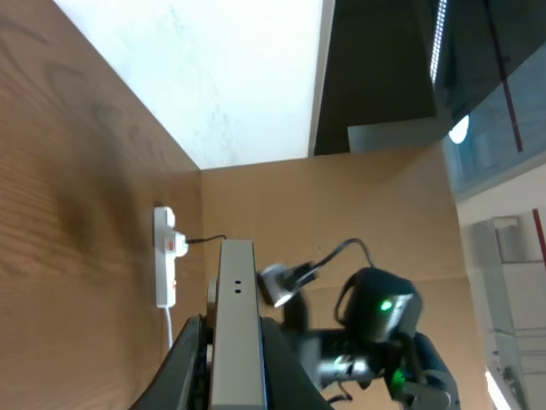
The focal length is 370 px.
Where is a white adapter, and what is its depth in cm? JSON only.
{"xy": [170, 240], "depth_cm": 75.5}
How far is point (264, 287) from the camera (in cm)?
39.6
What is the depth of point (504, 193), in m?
2.611
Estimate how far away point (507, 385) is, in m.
2.834
